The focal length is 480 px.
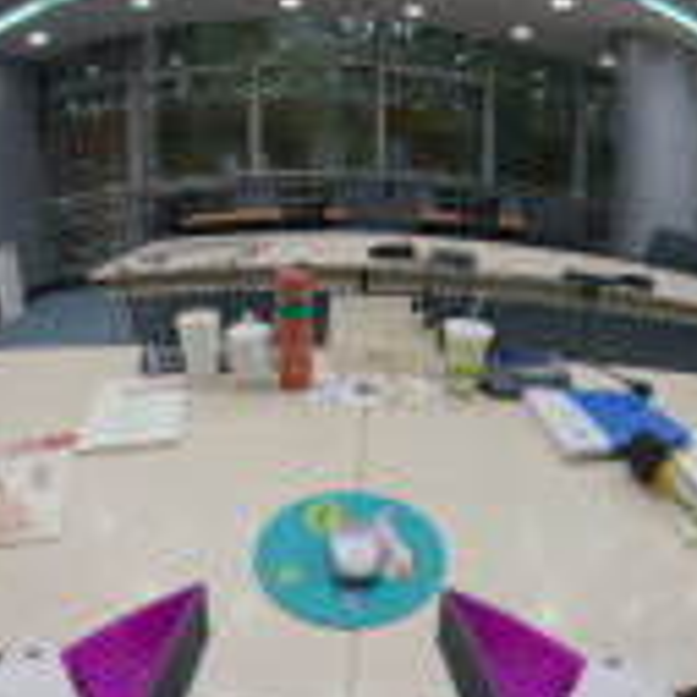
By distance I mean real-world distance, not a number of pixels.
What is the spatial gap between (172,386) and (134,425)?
0.487ft

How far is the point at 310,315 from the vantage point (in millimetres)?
875

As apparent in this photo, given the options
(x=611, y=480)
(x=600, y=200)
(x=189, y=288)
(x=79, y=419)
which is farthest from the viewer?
(x=600, y=200)

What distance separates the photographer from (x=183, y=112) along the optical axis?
4.703 m

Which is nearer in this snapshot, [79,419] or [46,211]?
[79,419]

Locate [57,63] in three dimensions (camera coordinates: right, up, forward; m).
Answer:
(-3.320, 3.586, 4.101)

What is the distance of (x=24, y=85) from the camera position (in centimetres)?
377.8

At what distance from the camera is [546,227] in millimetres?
3369

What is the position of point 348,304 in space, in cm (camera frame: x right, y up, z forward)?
(0.1, 9.9, 106.6)

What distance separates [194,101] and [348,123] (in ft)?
5.671

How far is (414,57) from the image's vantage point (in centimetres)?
478.0

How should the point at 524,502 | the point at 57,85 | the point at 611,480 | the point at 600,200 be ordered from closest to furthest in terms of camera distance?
the point at 524,502 → the point at 611,480 → the point at 57,85 → the point at 600,200

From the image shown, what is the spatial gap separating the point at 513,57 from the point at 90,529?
6.216 m

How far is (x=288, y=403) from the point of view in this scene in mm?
864

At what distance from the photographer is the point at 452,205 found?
527.5 cm

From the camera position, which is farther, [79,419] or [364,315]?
[364,315]

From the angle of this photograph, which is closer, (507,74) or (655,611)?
(655,611)

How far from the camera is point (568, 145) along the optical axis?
205.49 inches

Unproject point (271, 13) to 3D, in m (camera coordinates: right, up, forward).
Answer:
(-0.741, 3.639, 4.132)

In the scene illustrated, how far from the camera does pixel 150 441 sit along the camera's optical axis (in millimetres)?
711

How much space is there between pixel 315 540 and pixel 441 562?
5.98 inches

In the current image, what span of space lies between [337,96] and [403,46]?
102.2 centimetres

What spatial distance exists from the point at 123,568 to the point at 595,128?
661.8cm
